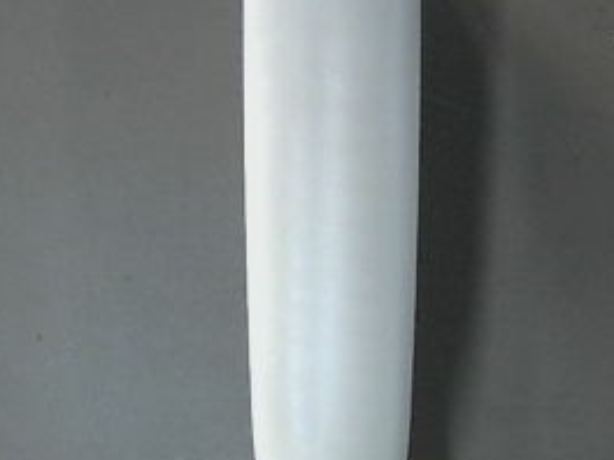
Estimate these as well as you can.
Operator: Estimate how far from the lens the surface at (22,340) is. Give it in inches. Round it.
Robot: Approximately 12 inches
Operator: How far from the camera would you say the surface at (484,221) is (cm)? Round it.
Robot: Approximately 29 centimetres
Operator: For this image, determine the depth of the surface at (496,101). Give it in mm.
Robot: Approximately 284 millimetres
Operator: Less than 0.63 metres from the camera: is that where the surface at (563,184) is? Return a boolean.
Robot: True
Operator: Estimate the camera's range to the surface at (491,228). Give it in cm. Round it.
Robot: Approximately 29 centimetres
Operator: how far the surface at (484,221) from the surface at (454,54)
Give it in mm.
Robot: Approximately 45 millimetres
